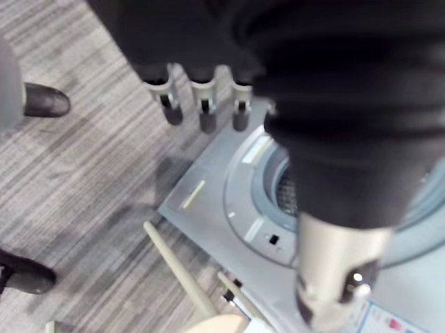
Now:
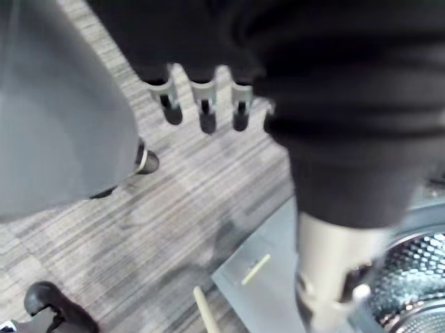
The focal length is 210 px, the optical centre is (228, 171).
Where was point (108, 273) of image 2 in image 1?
[47, 224]
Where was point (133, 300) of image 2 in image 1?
[83, 243]
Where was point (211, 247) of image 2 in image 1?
[153, 185]
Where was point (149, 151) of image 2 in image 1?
[54, 90]
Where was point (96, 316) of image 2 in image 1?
[48, 264]
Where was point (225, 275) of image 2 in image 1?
[170, 206]
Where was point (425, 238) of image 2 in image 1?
hidden
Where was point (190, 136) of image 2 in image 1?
[101, 67]
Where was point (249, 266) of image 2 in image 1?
[189, 192]
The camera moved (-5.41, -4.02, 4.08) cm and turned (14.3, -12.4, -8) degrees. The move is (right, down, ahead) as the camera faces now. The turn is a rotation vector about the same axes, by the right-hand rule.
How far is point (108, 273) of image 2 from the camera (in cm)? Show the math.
Same point in image 1: (47, 224)
Lens distortion: small
With the camera's turn undone = (47, 224) rotated by (-14.3, 12.4, 8) degrees = (96, 250)
Parallax in y = 250 − 273 = -23 px
Pixels from centre = 250 − 171 = 79 px
Depth = (focal length × move down − pixels from centre × move ahead) / parallax = (210 × (-4.02) − 79 × 4.08) / (-23) = (-844.2 − 322.32) / (-23) = -1166.52 / (-23) = 50.7 cm
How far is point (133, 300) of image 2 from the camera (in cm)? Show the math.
Same point in image 1: (83, 243)
Lens distortion: small
With the camera's turn undone = (83, 243) rotated by (-14.3, 12.4, 8) degrees = (120, 276)
Parallax in y = 276 − 300 = -24 px
Pixels from centre = 276 − 171 = 105 px
Depth = (focal length × move down − pixels from centre × move ahead) / parallax = (210 × (-4.02) − 105 × 4.08) / (-24) = (-844.2 − 428.4) / (-24) = -1272.6 / (-24) = 53.0 cm
